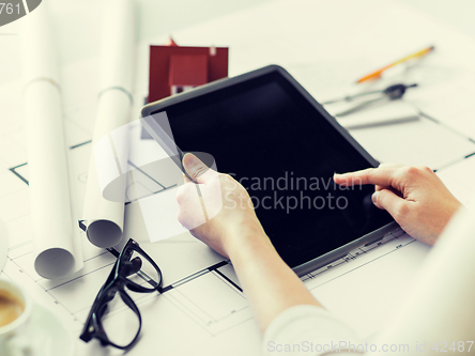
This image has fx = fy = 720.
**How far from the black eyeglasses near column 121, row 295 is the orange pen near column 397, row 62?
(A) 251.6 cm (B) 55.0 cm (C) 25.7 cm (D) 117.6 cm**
B

